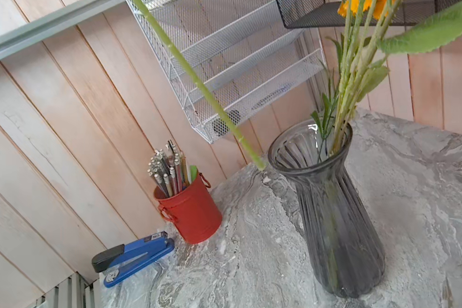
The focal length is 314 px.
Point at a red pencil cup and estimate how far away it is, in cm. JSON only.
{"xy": [189, 211], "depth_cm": 59.7}
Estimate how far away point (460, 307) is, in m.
0.368
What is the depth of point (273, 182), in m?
0.697
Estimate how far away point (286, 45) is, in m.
0.702
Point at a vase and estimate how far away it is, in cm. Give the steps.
Location: (334, 221)
Edge pixels: (301, 123), (370, 291)
Size in pixels = √((370 − 301)² + (291 − 123)²) = 182 px
Actual size ≈ 22.3 cm
Depth = focal length × actual size ÷ size in pixels = 314 × 22.3 ÷ 182 = 38.5 cm
